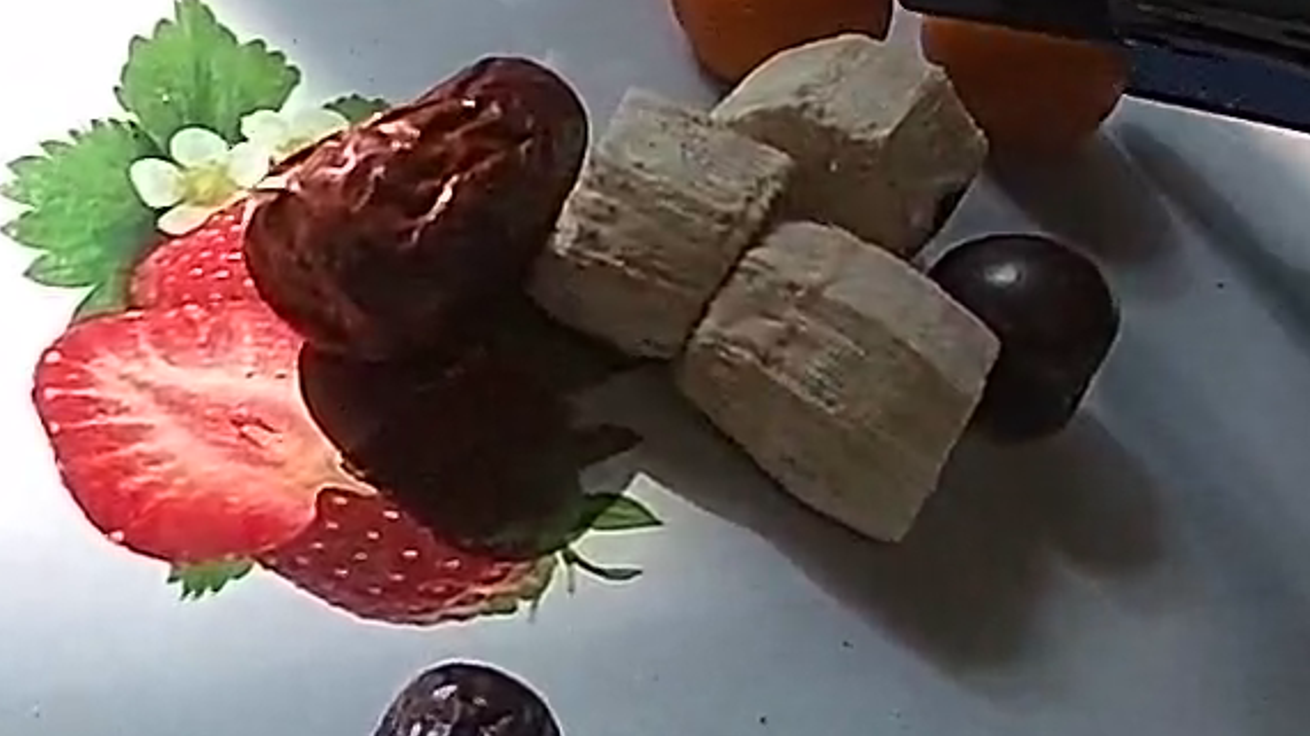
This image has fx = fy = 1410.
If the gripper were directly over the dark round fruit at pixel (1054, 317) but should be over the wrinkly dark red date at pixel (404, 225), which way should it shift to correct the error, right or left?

left

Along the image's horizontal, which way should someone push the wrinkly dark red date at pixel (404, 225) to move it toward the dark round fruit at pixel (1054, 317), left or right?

right

